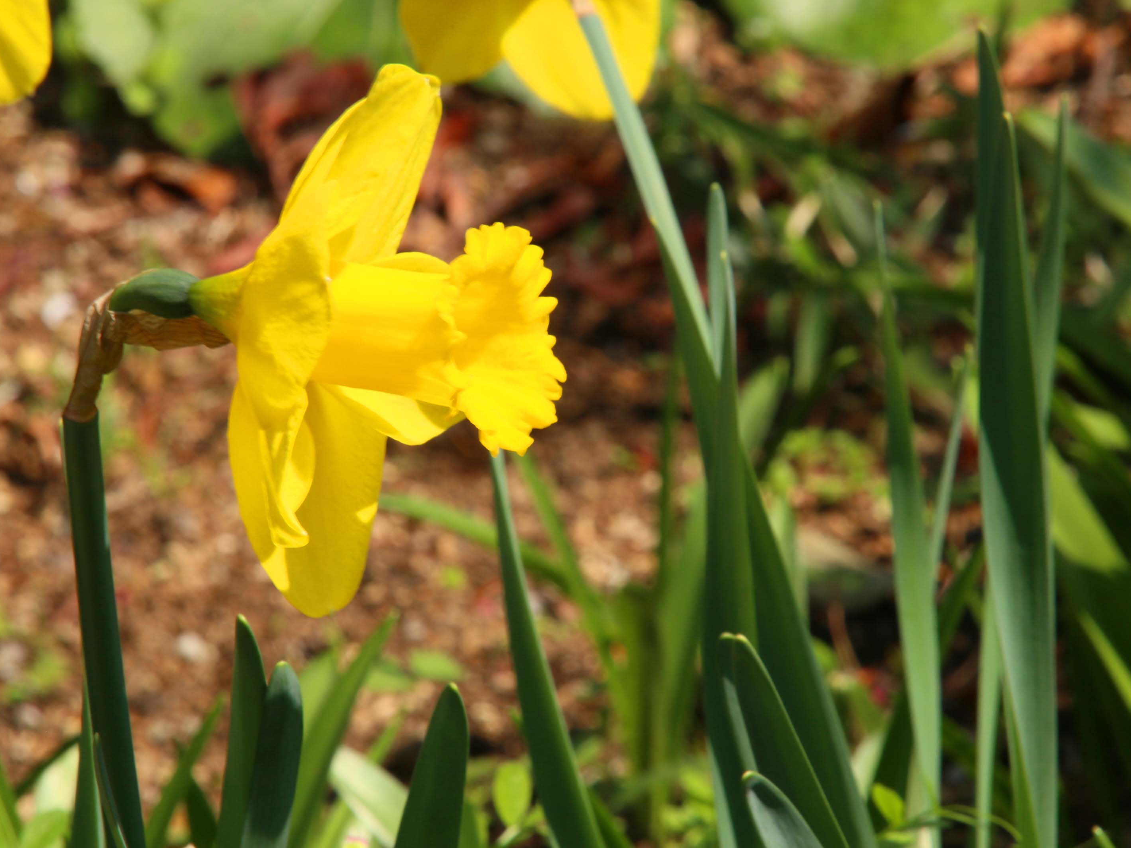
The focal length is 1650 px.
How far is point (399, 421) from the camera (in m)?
0.245
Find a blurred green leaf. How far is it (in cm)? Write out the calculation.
Location: (909, 547)
Endpoints: (882, 213), (934, 803)
Size in the image = sqrt((934 - 882)^2 + (803 - 213)^2) = 592 px
Real size ≈ 12.3 cm
Depth = focal length * real size / size in the image = 1650 * 12.3 / 592 = 34.3 cm
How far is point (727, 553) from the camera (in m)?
0.300
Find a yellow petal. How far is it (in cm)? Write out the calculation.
Location: (281, 321)
Endpoints: (263, 425), (321, 188)
Size in the image = sqrt((321 - 263)^2 + (425 - 188)^2) = 244 px
Real size ≈ 3.3 cm
Depth = focal length * real size / size in the image = 1650 * 3.3 / 244 = 22.3 cm
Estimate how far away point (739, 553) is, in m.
0.299
